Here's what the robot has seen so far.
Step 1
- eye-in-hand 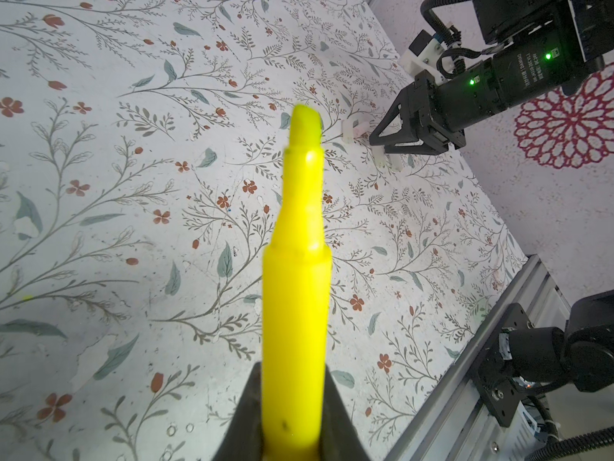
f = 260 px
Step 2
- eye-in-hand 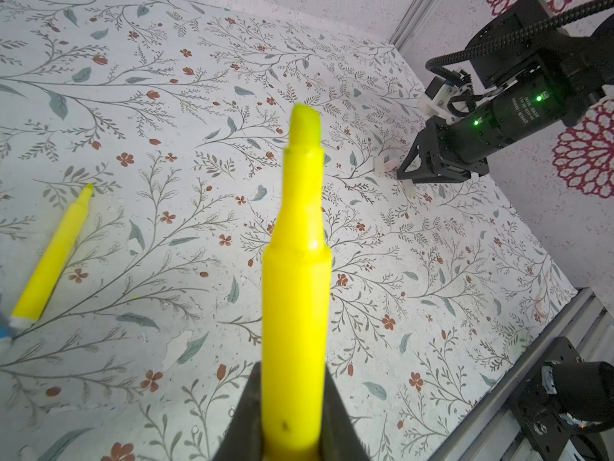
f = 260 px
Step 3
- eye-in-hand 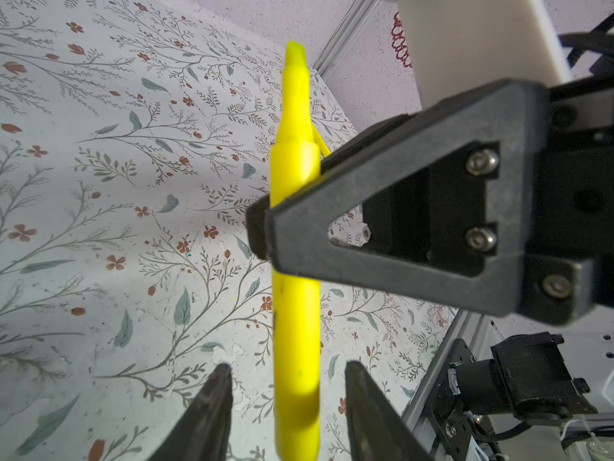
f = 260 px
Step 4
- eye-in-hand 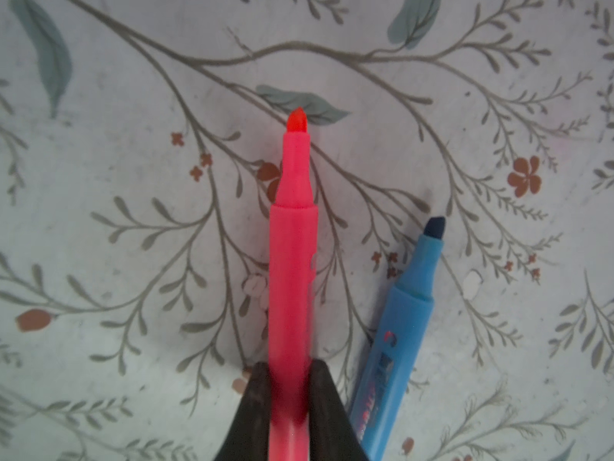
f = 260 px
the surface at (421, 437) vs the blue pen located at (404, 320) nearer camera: blue pen located at (404, 320)
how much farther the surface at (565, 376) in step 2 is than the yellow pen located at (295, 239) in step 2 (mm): 308
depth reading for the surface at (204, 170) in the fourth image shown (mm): 81
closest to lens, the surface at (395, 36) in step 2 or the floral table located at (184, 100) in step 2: floral table located at (184, 100) in step 2
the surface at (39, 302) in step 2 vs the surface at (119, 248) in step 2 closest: surface at (39, 302) in step 2
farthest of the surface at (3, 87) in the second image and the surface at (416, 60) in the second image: surface at (416, 60) in the second image
